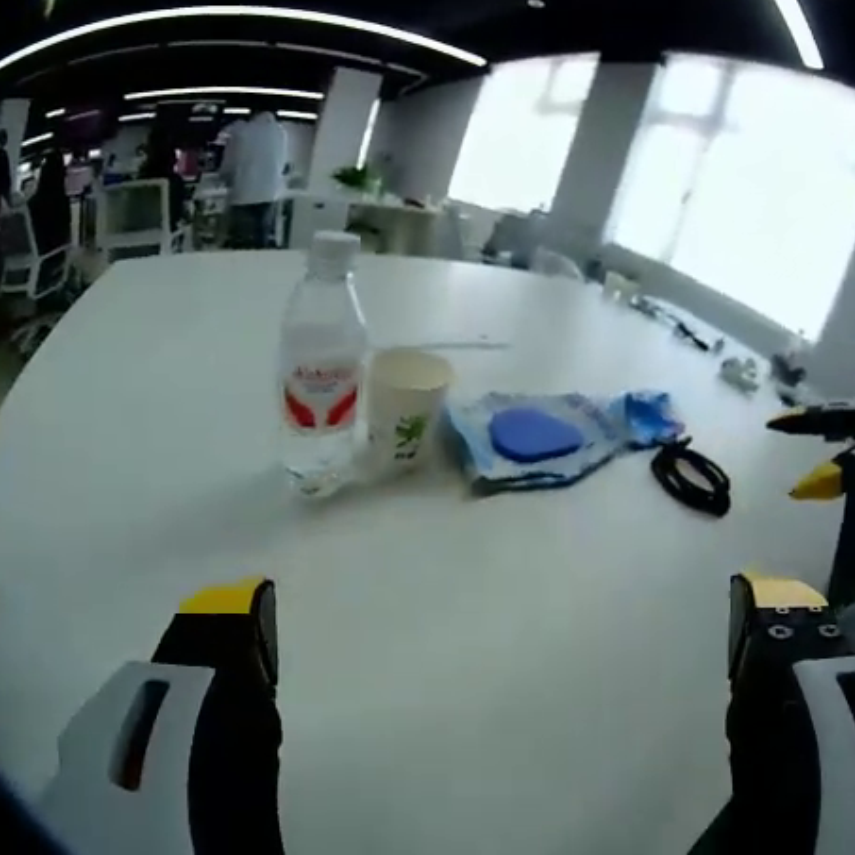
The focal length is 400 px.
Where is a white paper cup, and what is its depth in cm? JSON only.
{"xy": [399, 421], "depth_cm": 28.4}
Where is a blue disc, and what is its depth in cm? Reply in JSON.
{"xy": [523, 435], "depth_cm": 38.7}
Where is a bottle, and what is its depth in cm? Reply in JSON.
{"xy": [323, 344], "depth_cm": 20.6}
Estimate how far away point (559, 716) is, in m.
0.17
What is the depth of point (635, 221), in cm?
253.5
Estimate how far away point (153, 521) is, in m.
0.19
